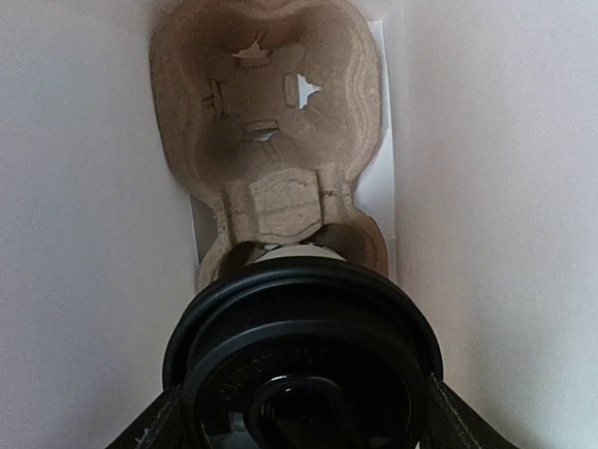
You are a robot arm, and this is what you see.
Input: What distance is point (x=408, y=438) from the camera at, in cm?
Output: 8.3 cm
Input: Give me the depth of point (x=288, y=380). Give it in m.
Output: 0.079 m
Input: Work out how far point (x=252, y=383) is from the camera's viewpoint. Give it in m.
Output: 0.080 m
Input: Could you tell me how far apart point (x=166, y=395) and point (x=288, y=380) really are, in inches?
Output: 1.4 in
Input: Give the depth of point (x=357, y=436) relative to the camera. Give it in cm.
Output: 7.9 cm
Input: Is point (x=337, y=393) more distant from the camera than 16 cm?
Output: no
